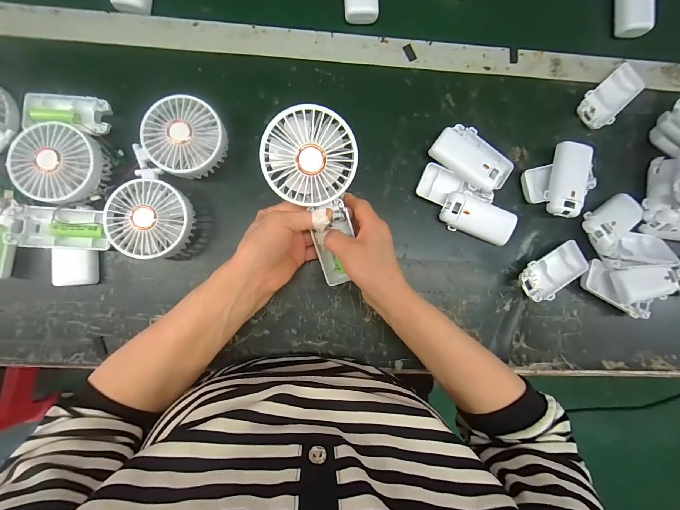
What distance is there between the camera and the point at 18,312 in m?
0.350

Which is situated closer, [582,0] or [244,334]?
[244,334]

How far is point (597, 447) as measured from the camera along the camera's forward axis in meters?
1.109

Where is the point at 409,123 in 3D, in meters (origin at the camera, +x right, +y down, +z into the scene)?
(0.093, -0.174, 0.391)

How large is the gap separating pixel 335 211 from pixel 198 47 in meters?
0.289

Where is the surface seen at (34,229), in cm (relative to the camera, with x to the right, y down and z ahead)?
(-33.5, -2.9, 32.3)

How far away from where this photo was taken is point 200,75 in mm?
371

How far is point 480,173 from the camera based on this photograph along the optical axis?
366 mm

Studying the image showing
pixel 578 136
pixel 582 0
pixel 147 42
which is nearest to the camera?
pixel 147 42

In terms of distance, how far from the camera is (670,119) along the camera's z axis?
401 millimetres

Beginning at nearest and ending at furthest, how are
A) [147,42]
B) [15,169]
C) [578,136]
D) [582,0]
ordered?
1. [15,169]
2. [147,42]
3. [578,136]
4. [582,0]

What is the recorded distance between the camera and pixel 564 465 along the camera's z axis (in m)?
0.247

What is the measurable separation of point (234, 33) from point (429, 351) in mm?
450

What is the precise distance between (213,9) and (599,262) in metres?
0.718

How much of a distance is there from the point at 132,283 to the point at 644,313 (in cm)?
64.3

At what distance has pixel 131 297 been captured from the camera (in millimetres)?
351

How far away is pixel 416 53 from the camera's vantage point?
0.395m

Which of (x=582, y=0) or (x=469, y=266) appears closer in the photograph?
(x=469, y=266)

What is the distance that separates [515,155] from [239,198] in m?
0.373

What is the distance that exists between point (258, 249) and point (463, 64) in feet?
1.246

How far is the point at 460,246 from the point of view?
0.383 m

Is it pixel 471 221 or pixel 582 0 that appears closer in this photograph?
pixel 471 221

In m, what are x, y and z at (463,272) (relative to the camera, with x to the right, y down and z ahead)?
(0.161, 0.023, 0.382)
